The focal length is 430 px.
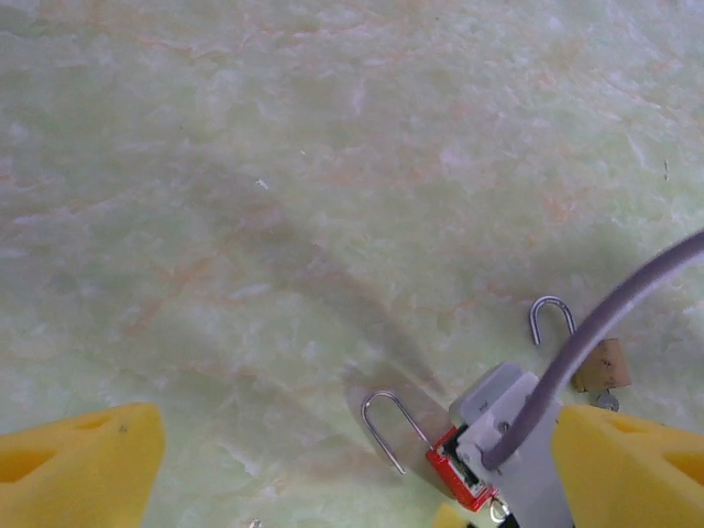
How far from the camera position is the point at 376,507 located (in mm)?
294

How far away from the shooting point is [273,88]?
37.6 centimetres

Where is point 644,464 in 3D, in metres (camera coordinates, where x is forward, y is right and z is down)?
(0.066, 0.045, 0.031)

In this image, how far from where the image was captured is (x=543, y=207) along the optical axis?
0.409 meters

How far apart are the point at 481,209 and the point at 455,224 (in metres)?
0.032

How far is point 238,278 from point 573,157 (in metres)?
0.353

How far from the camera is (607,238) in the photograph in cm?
41.7

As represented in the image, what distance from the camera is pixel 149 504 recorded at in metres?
0.264

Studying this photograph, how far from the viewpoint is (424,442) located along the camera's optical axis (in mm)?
315

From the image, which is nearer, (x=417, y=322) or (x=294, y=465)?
(x=294, y=465)

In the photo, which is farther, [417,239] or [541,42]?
[541,42]

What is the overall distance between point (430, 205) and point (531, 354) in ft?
0.499

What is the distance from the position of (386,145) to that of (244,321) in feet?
0.648

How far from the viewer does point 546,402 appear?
0.196 m

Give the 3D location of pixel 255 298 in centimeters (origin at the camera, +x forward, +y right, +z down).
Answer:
(31.7, -7.1, 2.6)

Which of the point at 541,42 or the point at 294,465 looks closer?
the point at 294,465

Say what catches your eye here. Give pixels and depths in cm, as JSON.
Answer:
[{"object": "smaller brass-coloured padlock", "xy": [602, 367], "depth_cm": 35.1}]

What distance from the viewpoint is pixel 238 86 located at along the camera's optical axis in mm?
368
